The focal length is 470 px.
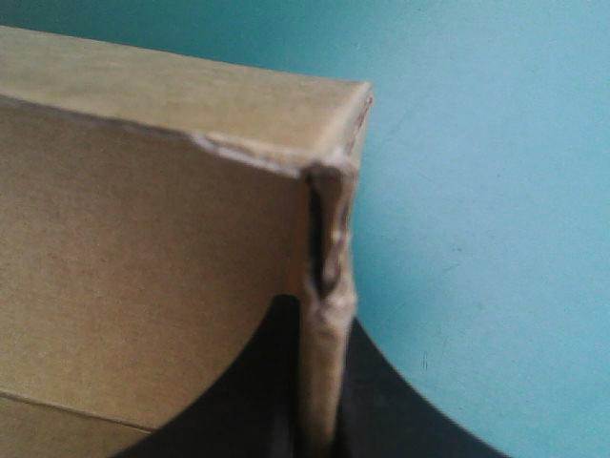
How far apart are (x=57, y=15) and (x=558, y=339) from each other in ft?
0.92

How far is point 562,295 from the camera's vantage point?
0.21m

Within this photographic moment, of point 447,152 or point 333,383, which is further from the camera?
point 447,152

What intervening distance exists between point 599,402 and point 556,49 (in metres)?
0.16

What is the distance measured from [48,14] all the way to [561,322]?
28.2cm

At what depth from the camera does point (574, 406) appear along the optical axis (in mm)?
209

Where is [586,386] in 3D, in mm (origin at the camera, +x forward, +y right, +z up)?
(208, 124, -79)

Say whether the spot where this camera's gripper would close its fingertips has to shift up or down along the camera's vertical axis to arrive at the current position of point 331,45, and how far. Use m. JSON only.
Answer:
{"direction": "up", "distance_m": 0.108}

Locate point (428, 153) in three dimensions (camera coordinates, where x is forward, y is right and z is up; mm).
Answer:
(218, 58, 25)

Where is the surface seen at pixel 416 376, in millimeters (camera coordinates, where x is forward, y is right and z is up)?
(216, 51, -77)

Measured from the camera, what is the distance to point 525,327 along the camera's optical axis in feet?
0.70

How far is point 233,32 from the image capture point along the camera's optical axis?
0.740 feet

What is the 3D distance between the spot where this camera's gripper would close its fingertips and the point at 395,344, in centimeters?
10.8

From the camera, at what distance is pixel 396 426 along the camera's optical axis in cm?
6.7

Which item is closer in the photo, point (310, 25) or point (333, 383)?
point (333, 383)

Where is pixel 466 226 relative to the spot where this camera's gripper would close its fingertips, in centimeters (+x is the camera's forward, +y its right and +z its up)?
(9.3, 7.3, 2.3)

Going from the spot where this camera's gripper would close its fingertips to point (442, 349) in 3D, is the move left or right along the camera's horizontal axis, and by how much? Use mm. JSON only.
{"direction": "right", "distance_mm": 62}

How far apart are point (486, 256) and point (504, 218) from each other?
19 mm

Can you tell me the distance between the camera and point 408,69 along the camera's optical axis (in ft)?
0.72

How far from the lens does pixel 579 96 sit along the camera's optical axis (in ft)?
0.70

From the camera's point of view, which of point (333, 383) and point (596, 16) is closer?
point (333, 383)

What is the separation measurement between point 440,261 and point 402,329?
0.117ft

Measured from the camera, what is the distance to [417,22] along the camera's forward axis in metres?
0.22

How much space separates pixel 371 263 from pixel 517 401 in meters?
0.09

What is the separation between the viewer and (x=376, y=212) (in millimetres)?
220
